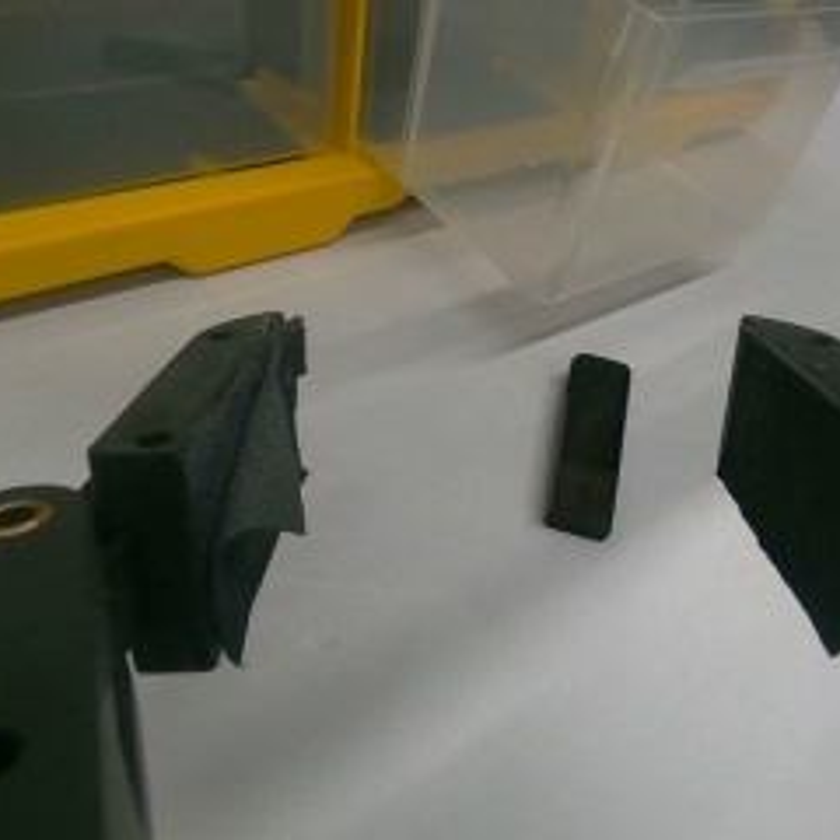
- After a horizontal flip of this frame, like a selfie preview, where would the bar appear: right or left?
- Left
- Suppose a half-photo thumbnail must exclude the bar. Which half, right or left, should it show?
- Left
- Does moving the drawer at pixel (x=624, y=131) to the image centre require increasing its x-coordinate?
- No
